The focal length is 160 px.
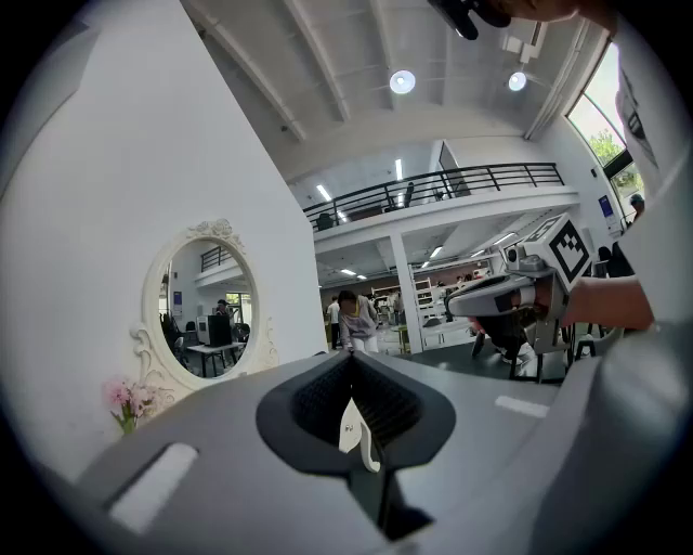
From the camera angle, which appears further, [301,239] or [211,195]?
[301,239]

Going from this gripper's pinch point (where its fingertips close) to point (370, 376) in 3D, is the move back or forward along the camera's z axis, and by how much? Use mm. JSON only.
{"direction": "back", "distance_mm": 24}

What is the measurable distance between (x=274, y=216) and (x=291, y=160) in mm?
4405

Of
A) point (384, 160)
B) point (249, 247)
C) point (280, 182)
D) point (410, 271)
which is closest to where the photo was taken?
point (249, 247)

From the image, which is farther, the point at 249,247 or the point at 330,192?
the point at 330,192

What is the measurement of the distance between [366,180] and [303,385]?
5.704 m

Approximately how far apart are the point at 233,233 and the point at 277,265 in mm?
360

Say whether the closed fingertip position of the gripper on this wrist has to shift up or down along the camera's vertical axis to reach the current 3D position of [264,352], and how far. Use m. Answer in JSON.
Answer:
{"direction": "down", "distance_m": 0.319}

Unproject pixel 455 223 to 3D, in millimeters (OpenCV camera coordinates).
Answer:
(2396, -1184, 3240)

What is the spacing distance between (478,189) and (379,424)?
5.202 meters

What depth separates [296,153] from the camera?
3959 millimetres

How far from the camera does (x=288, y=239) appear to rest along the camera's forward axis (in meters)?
1.183

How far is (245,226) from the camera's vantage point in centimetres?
75.3

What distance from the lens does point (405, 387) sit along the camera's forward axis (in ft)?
0.206

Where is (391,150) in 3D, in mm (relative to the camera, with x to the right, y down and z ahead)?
(1199, -3619, 3937)

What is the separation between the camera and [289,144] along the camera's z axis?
3.799 m

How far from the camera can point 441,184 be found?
356.1 cm

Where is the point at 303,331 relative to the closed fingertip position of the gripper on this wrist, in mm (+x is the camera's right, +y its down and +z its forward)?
(-335, 341, 998)

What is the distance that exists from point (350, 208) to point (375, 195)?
0.723m

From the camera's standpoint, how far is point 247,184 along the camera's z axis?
31.28 inches

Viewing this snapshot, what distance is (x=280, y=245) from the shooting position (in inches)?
41.89

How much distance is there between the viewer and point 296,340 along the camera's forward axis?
0.983m

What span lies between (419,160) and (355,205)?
8.881 feet

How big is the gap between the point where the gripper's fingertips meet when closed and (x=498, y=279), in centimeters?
22.0

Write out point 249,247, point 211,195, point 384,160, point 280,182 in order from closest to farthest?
point 211,195
point 249,247
point 280,182
point 384,160

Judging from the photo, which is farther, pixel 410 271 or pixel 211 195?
pixel 410 271

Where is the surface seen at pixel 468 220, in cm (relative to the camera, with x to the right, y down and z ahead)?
(271.6, -126.9, 315.6)
